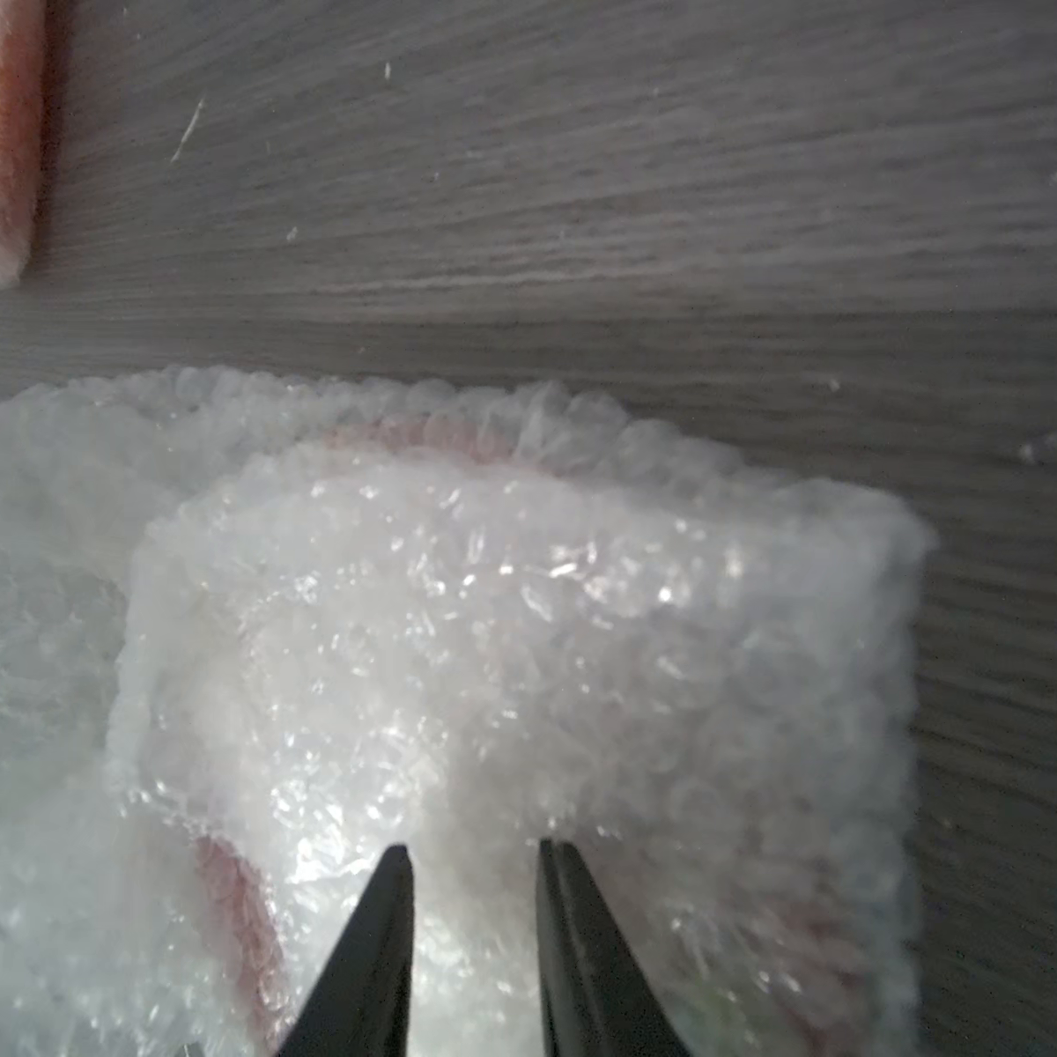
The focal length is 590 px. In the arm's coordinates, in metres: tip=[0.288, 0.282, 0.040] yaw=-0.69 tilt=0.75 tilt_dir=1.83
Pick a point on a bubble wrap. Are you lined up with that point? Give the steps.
Bubble wrap: at (275, 629)
Going straight down, the gripper lands at: (575, 808)
Error right in the picture ≈ -0.045 m
Error up in the picture ≈ 0.032 m
Picture right, in the arm's axes = (cos(yaw), sin(yaw)) = (cos(-0.69), sin(-0.69)) = (0.771, -0.637)
Picture up, in the arm's axes = (-sin(yaw), cos(yaw)) = (0.637, 0.771)
Move = error right * picture right + error up * picture up = -0.045 * (0.771, -0.637) + 0.032 * (0.637, 0.771) = (-0.014, 0.053) m
Target = tip + move = (0.288, 0.282) + (-0.014, 0.053) = (0.274, 0.335) m
Length of the move = sqrt((-0.014)^2 + 0.053^2) = 0.055 m
Lined up (within 0.02 m)? 0.055 >= 0.02, so no
